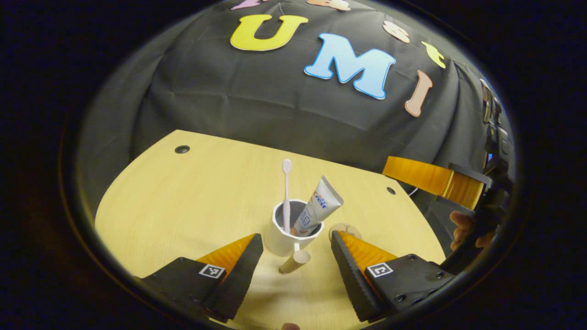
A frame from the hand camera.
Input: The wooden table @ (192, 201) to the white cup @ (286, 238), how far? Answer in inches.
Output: 9.5
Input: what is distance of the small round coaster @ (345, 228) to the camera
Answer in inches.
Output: 13.0
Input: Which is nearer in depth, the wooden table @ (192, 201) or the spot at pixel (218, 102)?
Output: wooden table @ (192, 201)
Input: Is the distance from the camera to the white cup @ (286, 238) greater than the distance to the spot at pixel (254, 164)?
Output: No
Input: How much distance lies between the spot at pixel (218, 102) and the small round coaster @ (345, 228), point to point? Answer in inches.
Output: 31.0
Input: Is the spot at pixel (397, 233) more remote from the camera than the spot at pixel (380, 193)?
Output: No
